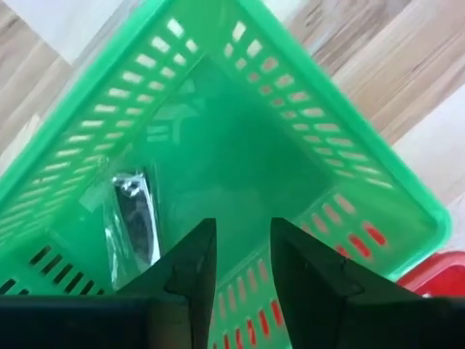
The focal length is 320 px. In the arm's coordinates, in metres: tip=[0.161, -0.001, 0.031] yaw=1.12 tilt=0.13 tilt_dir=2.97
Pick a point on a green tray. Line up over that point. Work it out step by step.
Green tray: at (227, 154)
Where the gripper would land: (243, 196)
Gap right in the picture: about -0.008 m
Gap up in the picture: about 0.021 m
Picture right, in the arm's axes = (cos(yaw), sin(yaw)) = (cos(1.12), sin(1.12)) = (0.436, 0.900)
Picture up, in the arm's axes = (-sin(yaw), cos(yaw)) = (-0.900, 0.436)
Move = gap right * picture right + gap up * picture up = -0.008 * (0.436, 0.900) + 0.021 * (-0.900, 0.436) = (-0.022, 0.002) m
Goal = tip + move = (0.161, -0.001) + (-0.022, 0.002) = (0.139, 0.001) m
Length of the move = sqrt((-0.022)^2 + 0.002^2) = 0.022 m
Lined up to begin with (within 0.02 m)? 0.022 >= 0.02, so no
